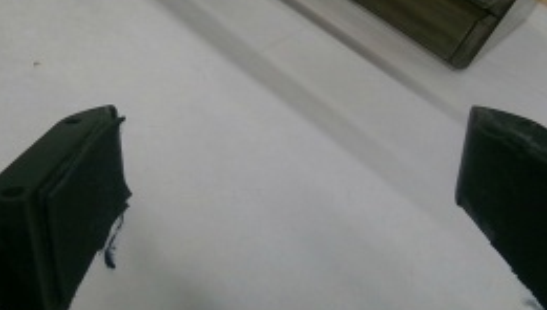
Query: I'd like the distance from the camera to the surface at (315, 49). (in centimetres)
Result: Around 24 cm.
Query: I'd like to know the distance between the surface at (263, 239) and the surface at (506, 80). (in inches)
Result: That's roughly 8 in.
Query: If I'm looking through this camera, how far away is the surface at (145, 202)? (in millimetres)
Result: Approximately 152 mm.
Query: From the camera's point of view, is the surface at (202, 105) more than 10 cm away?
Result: yep
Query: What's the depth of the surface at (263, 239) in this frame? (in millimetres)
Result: Estimated at 156 mm.
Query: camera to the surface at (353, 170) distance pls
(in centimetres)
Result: 19 cm.
